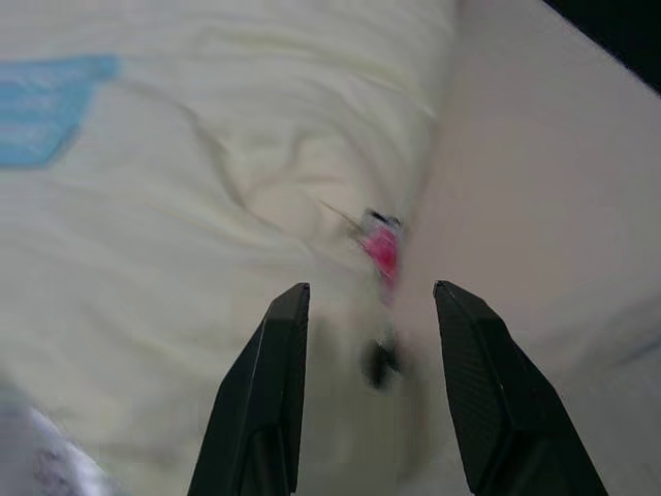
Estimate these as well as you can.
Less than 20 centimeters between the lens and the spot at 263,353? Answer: Yes
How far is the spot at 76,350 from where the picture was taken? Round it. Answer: ~15 centimeters
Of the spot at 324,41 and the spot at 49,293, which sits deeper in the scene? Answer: The spot at 324,41
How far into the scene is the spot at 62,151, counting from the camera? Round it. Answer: ~18 centimeters
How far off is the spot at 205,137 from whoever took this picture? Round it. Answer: ~19 centimeters
